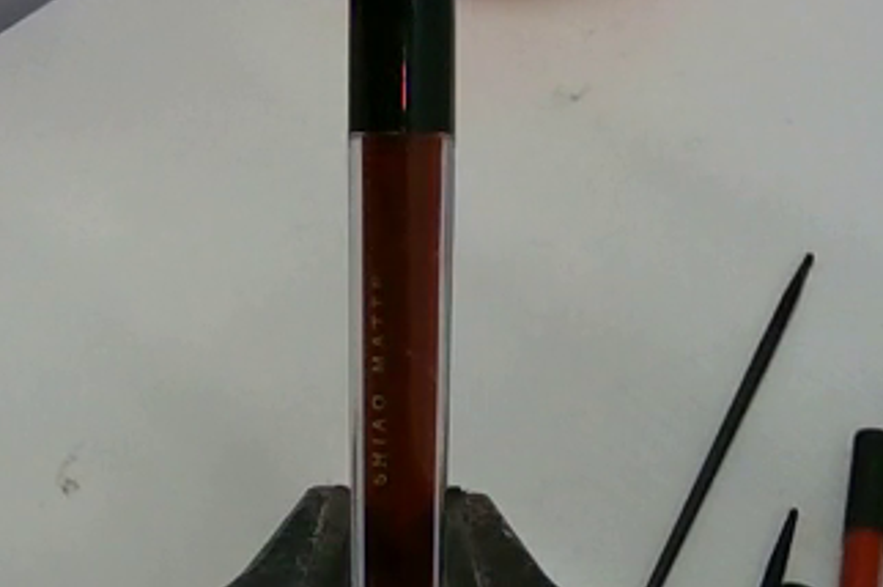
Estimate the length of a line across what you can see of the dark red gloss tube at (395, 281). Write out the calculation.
Actual size ≈ 1.2 cm
Endpoints: (352, 281), (448, 281)
Size in the image = 448 − 352 = 96 px
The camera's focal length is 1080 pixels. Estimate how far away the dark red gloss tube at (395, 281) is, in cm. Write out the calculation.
Distance from the camera = focal length × actual size / size in the image = 1080 × 1.2 / 96 = 13.5 cm
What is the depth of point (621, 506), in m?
0.367
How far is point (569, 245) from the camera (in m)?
0.436
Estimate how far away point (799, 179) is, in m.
0.435
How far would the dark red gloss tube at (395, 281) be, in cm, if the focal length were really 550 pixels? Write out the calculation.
Distance from the camera = focal length × actual size / size in the image = 550 × 1.2 / 96 = 6.9 cm
